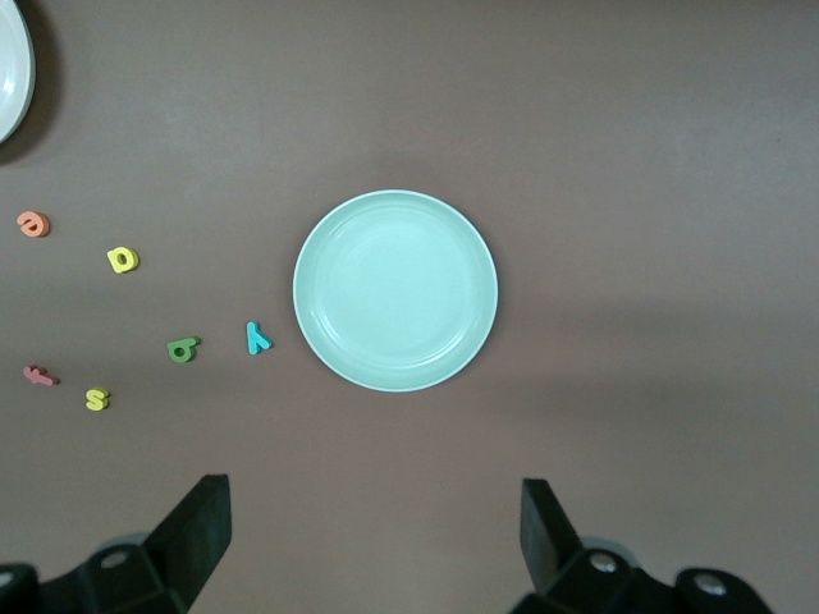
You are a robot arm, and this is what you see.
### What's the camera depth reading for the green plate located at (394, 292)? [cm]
49.9

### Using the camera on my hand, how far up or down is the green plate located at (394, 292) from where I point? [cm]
3.7 up

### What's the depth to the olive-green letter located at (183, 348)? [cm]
52.2

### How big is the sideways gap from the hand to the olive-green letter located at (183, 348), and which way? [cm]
22.8 to the left

